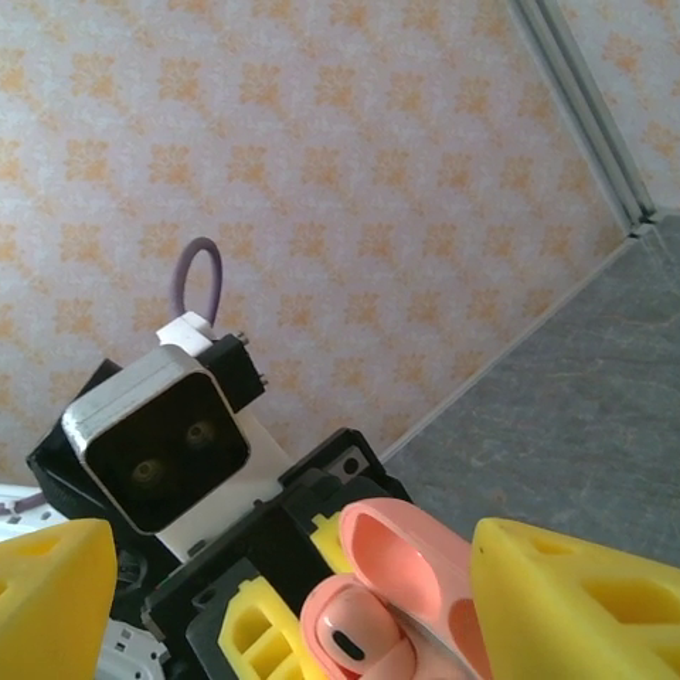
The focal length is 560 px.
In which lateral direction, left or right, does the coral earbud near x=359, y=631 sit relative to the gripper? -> right
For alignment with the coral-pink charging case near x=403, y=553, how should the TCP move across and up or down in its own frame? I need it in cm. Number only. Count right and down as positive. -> [2.3, 2.0]
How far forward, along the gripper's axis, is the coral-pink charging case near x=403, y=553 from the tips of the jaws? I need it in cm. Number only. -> 1.7
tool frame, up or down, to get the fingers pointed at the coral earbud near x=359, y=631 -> down
